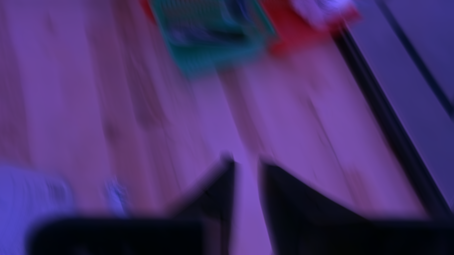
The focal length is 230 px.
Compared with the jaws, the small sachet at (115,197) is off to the left.
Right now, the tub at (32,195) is 21 cm from the gripper tips.
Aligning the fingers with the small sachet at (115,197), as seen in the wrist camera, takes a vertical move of 12 cm down.
